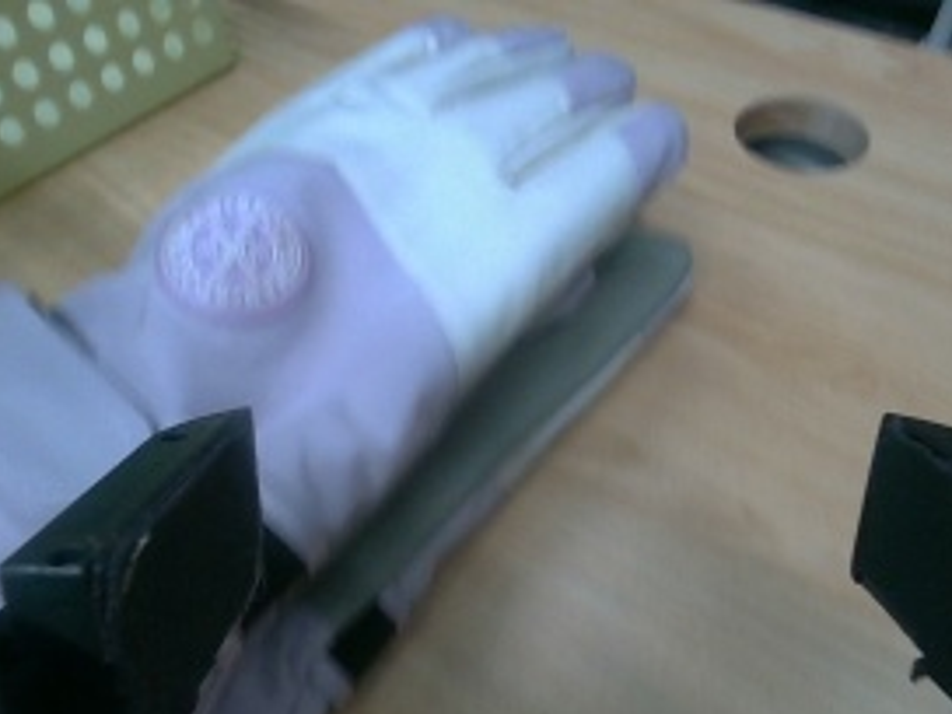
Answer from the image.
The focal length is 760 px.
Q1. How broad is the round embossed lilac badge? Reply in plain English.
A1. Looks like 1.1 inches.

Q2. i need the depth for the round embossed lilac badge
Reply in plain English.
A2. Roughly 6.0 inches from the viewpoint.

